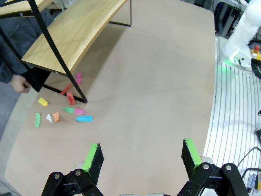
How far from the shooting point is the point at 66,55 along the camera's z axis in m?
0.337

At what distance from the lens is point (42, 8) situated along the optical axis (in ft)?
0.555

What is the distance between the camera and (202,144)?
403mm

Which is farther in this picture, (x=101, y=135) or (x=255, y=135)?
(x=255, y=135)

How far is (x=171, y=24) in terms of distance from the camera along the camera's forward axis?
62.7cm

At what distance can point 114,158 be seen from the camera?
1.287 ft

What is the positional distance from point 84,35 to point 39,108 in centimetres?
29.6

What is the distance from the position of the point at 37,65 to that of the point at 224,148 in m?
0.739

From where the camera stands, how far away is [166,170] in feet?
1.232

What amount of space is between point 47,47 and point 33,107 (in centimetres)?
23.3

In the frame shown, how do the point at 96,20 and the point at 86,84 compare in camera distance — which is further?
the point at 86,84

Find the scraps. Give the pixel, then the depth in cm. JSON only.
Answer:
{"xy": [67, 110], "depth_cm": 44.9}

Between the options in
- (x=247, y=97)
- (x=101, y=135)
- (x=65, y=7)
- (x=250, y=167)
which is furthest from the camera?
(x=65, y=7)

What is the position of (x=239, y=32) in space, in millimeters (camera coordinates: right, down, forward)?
(563, -356, 573)

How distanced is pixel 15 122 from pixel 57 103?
4.803 feet

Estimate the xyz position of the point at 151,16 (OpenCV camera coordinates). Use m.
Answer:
(0.094, -0.417, 0.651)

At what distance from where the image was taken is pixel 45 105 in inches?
17.92

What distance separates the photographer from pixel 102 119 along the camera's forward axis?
43.8 centimetres
